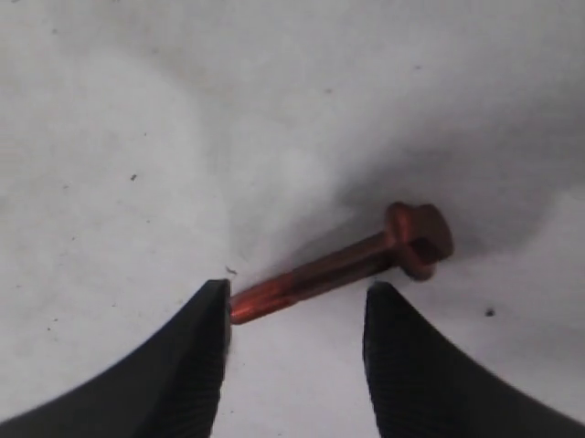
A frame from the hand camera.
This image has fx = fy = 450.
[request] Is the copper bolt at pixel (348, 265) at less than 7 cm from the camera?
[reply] No.
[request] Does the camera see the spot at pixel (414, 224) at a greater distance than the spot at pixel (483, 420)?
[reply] Yes.
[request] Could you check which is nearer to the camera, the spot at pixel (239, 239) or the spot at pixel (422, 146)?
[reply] The spot at pixel (422, 146).
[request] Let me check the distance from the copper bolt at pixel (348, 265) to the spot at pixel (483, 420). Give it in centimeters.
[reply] 6.1 cm.
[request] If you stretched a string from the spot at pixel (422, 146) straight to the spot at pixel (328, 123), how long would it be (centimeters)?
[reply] 2.3 cm.
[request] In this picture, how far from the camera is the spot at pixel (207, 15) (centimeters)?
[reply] 10.6 cm.
